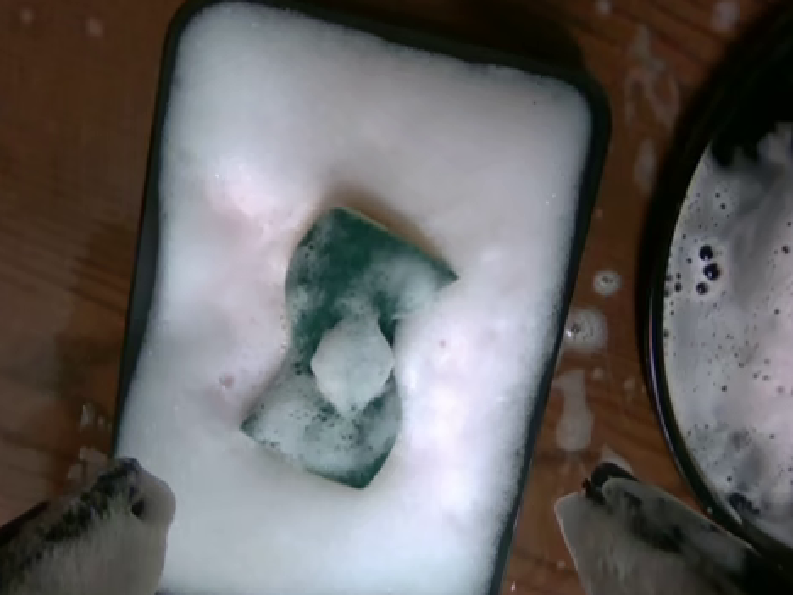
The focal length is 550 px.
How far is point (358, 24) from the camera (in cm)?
23.9
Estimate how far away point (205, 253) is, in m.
0.236
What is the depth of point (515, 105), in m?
0.233
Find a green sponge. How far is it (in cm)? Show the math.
Pixel: (348, 344)
Endpoints: (300, 466), (387, 231)
Size in pixels = sqrt((387 - 300)^2 + (466 - 231)^2) = 251 px
Physical size: about 11.4 cm
Depth = focal length * physical size / size in pixels = 550 * 11.4 / 251 = 25.0 cm
